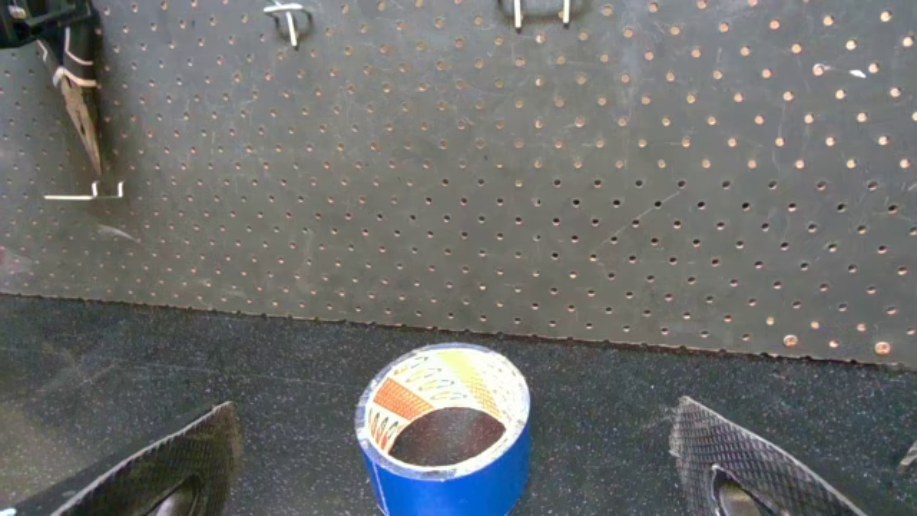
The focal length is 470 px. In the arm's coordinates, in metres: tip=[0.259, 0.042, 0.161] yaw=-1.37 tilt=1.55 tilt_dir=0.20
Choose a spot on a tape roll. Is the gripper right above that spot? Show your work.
Tape roll: at (453, 377)
Where the gripper would land: below the image
Gap right in the image ≈ -0.014 m
Gap up in the image ≈ 0.139 m
Image right, in the arm's axes = (cos(yaw), sin(yaw)) = (cos(-1.37), sin(-1.37)) = (0.199, -0.980)
Image up, in the arm's axes = (-sin(yaw), cos(yaw)) = (0.980, 0.199)
Move = gap right * image right + gap up * image up = -0.014 * (0.199, -0.980) + 0.139 * (0.980, 0.199) = (0.133, 0.041) m
Goal = tip + move = (0.259, 0.042) + (0.133, 0.041) = (0.392, 0.083) m
Distance to move = sqrt(0.133^2 + 0.041^2) = 0.139 m
Lined up (within 0.02 m)? 0.139 >= 0.02, so no
